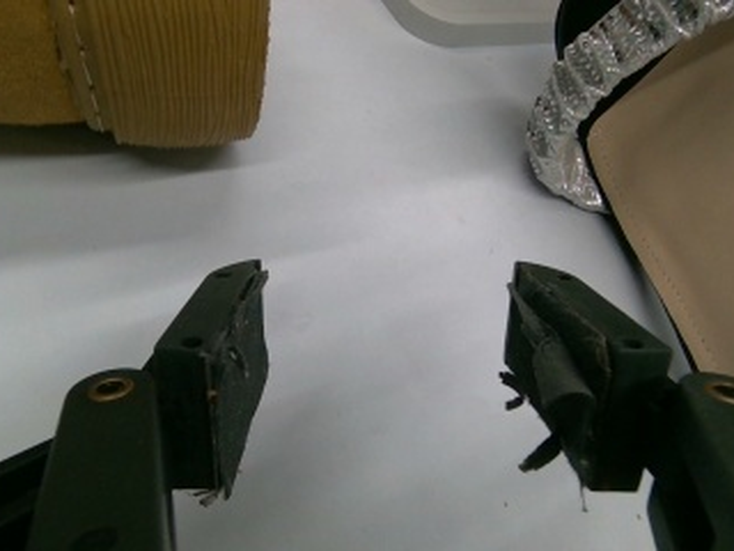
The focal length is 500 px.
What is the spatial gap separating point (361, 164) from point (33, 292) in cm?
11.0

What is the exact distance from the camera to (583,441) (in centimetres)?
7.5

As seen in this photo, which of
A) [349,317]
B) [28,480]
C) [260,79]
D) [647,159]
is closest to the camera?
[28,480]

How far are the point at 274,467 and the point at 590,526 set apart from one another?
0.084 metres

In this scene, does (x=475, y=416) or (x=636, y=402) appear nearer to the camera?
(x=636, y=402)

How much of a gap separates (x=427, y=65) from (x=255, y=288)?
0.172m

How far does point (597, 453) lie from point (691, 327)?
11.2cm

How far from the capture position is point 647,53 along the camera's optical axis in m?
0.150

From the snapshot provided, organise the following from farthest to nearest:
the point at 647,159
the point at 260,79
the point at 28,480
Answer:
the point at 647,159 > the point at 260,79 > the point at 28,480

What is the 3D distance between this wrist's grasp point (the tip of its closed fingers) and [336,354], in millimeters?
30

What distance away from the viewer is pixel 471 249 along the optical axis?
0.172 metres

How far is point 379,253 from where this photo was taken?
0.524 feet

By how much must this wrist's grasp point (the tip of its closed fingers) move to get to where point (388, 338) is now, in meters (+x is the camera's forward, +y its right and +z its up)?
(0.031, 0.001, -0.011)

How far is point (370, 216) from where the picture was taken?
16.7 centimetres

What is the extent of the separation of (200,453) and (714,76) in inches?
7.39

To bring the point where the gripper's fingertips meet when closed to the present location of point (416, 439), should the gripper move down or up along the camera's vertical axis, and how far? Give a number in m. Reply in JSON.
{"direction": "down", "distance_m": 0.035}

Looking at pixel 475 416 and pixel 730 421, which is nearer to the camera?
pixel 730 421

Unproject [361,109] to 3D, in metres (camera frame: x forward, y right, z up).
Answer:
(0.196, -0.002, 0.065)

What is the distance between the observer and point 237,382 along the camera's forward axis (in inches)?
3.10

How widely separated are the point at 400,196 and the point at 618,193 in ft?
0.274

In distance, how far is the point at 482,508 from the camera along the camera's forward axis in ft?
0.412

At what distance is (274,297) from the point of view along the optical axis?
141 mm

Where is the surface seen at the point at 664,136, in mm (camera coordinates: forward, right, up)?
(177, 103, 48)

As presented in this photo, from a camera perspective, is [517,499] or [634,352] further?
[517,499]

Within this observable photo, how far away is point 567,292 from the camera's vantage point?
3.50 inches

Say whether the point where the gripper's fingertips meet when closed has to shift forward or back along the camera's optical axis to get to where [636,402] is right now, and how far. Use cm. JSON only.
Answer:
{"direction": "back", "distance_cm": 4.1}

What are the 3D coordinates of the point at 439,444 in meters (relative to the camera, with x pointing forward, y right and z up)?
(0.131, 0.019, -0.044)
